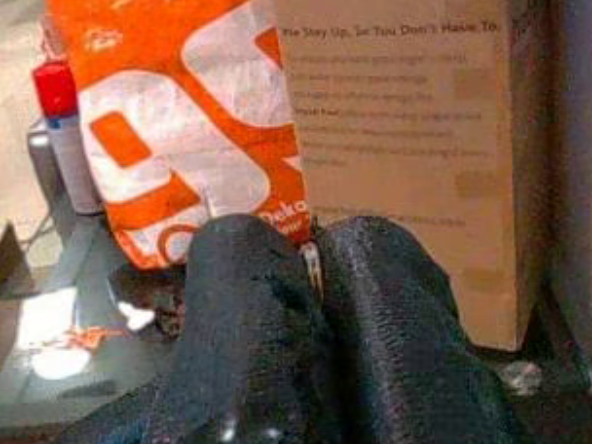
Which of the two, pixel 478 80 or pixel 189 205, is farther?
pixel 189 205

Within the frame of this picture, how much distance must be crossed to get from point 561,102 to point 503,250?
0.132 meters

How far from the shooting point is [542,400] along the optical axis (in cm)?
57.2

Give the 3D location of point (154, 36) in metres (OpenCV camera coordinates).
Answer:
(-0.128, -0.167, 0.684)

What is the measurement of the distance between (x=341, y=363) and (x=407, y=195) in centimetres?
50.5

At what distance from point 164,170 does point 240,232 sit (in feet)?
2.175

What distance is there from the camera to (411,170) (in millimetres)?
560

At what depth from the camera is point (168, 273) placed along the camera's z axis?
78.1 centimetres

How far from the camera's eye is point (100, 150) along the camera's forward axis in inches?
29.32

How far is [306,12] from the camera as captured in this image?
0.544 meters

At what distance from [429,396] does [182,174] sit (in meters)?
0.678

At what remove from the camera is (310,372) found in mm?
67

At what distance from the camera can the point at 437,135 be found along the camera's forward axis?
0.539 metres

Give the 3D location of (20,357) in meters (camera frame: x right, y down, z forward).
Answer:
(-0.257, 0.126, 0.716)

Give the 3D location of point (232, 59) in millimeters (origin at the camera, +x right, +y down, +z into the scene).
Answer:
(-57, -144, 679)

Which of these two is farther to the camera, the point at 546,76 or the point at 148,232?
the point at 148,232

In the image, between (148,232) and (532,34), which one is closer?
(532,34)

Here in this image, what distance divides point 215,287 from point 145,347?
0.643 m

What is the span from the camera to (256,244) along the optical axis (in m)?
0.080

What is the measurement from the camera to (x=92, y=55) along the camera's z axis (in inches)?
27.65

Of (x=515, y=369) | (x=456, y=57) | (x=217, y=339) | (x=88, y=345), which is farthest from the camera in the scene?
(x=88, y=345)

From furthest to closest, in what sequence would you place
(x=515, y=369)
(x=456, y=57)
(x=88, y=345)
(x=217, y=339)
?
(x=88, y=345) > (x=515, y=369) > (x=456, y=57) > (x=217, y=339)

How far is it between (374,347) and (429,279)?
0.056 feet
